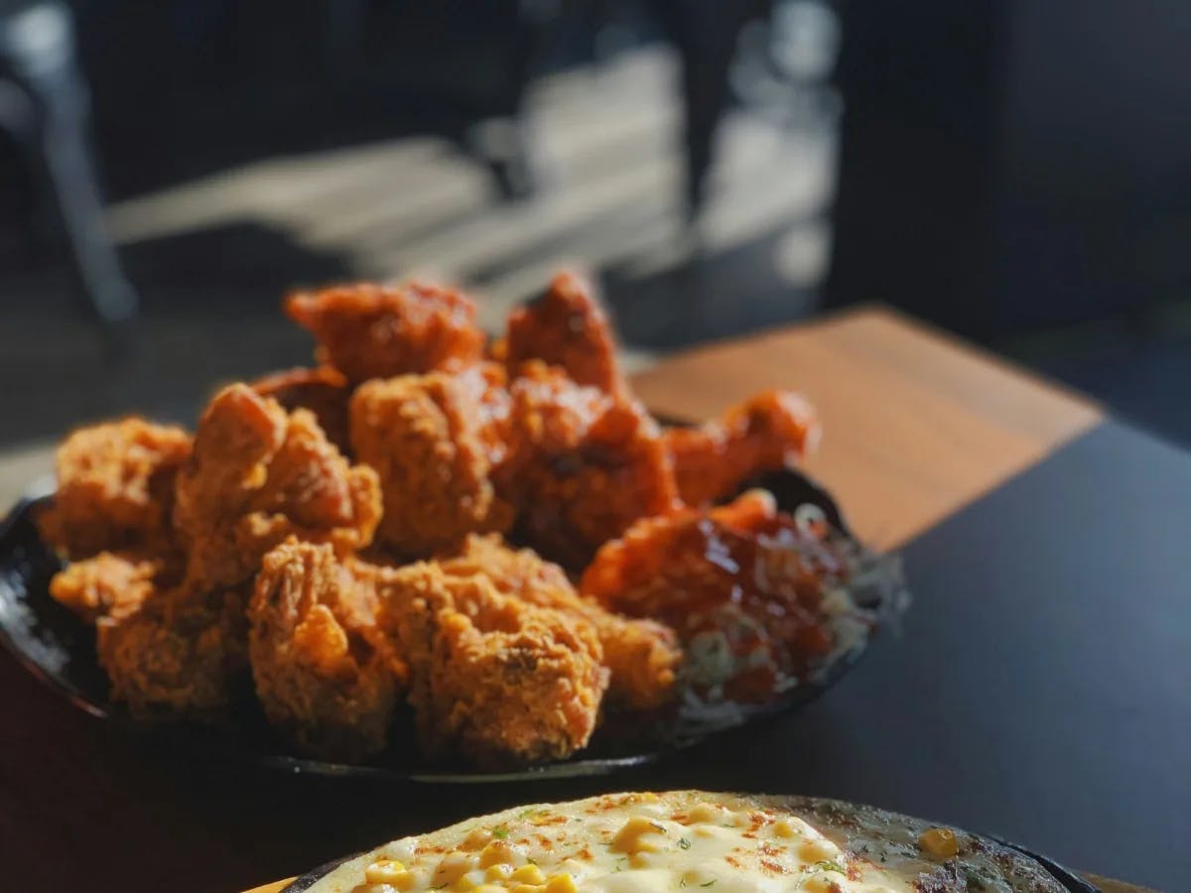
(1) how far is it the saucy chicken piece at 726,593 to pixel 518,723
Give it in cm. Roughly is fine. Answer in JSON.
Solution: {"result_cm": 9}
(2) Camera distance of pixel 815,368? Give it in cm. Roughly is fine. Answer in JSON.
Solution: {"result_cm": 85}
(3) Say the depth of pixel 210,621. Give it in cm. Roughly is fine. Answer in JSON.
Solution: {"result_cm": 59}
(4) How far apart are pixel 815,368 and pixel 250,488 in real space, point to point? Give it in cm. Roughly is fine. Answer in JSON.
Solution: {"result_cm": 32}
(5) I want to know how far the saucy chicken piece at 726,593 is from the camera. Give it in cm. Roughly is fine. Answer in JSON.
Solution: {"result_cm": 62}
